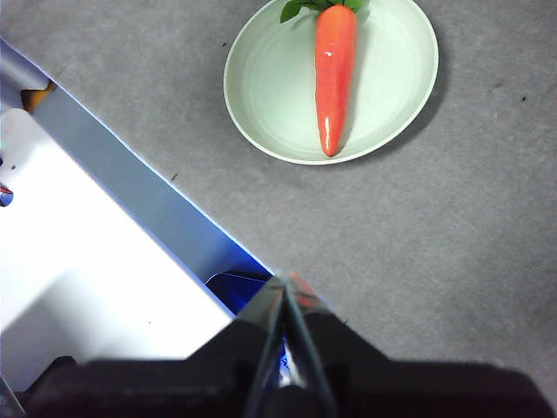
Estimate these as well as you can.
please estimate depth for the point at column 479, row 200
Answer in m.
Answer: Approximately 0.322 meters.
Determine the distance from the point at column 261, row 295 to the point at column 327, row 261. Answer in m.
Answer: Around 0.231 meters.
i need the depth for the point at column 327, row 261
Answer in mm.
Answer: It's about 337 millimeters away.
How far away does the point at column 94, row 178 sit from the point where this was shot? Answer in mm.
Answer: Looks like 414 millimeters.
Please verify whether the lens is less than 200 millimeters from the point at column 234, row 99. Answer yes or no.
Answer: no
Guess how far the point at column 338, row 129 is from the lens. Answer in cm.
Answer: The camera is 34.9 centimeters from the point at column 338, row 129.
